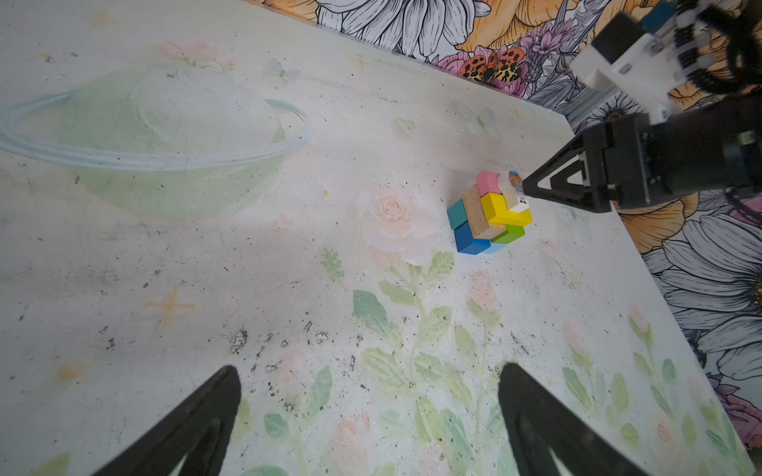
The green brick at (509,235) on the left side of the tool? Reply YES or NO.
NO

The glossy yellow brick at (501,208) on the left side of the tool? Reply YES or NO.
NO

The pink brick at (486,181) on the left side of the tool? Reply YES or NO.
NO

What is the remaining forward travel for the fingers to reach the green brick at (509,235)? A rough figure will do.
23 centimeters

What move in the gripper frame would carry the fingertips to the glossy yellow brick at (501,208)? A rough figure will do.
right: 15 centimeters, down: 3 centimeters and forward: 23 centimeters

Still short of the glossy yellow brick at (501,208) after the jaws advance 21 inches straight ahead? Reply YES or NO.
NO

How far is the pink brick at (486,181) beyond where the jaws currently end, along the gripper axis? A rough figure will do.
25 centimeters

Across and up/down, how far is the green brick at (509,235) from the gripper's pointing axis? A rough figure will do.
right: 17 centimeters and down: 7 centimeters

